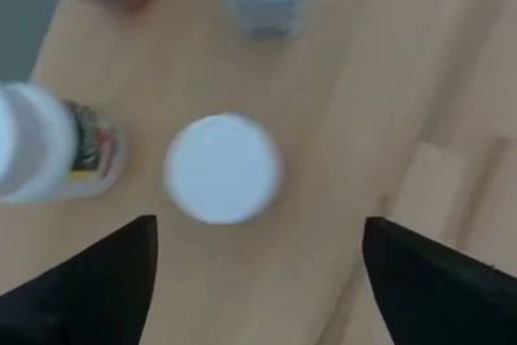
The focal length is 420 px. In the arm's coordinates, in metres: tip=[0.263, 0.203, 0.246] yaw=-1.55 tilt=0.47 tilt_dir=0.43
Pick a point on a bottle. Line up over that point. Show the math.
Bottle: pixel (224, 169)
Spot straight below the gripper: (293, 220)
Gap right in the picture ≈ -0.019 m
Gap up in the picture ≈ 0.020 m
Picture right, in the arm's axes = (cos(yaw), sin(yaw)) = (cos(-1.55), sin(-1.55)) = (0.021, -1.000)
Picture up, in the arm's axes = (-sin(yaw), cos(yaw)) = (1.000, 0.021)
Move = gap right × picture right + gap up × picture up = -0.019 × (0.021, -1.000) + 0.020 × (1.000, 0.021) = (0.020, 0.019) m
Target = tip + move = (0.263, 0.203) + (0.020, 0.019) = (0.283, 0.222) m
Distance to move = √(0.020² + 0.019²) = 0.028 m
Lined up to begin with (within 0.02 m)? 0.028 ≥ 0.02, so no
